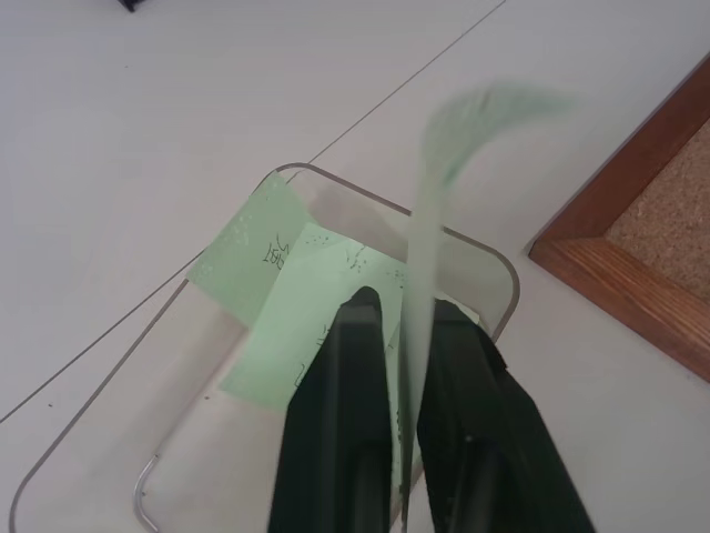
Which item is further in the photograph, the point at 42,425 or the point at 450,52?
the point at 450,52

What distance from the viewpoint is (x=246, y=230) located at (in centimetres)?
16.9

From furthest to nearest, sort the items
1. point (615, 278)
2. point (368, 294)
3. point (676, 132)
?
point (676, 132), point (615, 278), point (368, 294)

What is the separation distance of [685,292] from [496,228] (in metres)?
0.074

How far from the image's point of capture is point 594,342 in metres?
0.169

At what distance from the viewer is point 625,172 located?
18.6 cm

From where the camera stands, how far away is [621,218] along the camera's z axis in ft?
0.587

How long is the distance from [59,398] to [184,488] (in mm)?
81

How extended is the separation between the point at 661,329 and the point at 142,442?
222 mm

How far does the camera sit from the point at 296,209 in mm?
179

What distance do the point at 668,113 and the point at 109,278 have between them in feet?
0.918

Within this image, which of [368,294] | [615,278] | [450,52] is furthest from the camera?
[450,52]

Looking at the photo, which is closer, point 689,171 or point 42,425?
point 689,171

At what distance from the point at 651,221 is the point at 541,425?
15.2 centimetres

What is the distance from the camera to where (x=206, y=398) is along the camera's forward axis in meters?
0.204

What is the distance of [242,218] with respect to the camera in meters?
0.167

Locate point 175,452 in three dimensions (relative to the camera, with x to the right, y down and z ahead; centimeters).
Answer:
(-8.2, 8.3, 19.6)

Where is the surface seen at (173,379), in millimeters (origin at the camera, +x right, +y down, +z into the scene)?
(-89, 53, 211)

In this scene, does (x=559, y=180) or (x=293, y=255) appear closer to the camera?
(x=293, y=255)

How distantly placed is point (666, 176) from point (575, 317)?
7.4 centimetres

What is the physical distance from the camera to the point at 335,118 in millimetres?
241

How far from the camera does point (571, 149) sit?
20.4 centimetres

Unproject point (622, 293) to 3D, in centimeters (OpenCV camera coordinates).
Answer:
(10.1, 0.9, 16.6)
